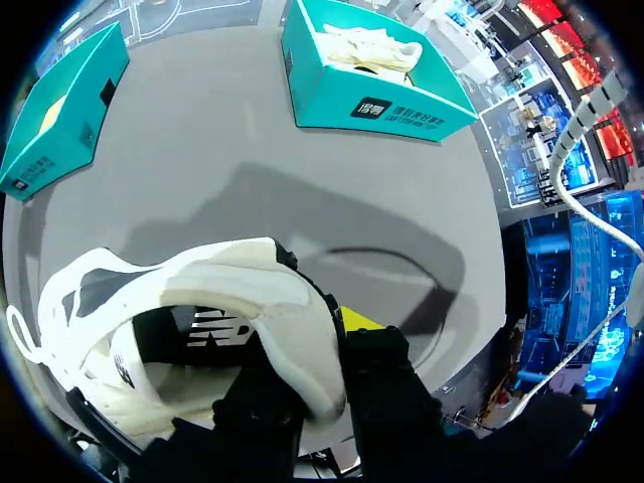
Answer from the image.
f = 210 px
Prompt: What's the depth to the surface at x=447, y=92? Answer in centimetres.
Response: 37.8 centimetres

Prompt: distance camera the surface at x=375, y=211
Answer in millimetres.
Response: 360 millimetres

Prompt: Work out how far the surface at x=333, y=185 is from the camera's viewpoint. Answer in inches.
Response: 13.3 inches

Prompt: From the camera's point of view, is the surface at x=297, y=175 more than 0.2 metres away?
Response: Yes

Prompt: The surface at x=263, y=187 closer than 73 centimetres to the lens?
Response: Yes

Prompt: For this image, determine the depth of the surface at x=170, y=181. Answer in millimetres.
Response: 247 millimetres

